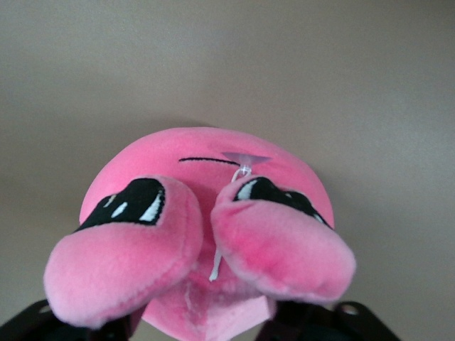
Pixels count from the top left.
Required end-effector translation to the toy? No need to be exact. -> 1 centimetre left; 4 centimetres up; 4 centimetres back
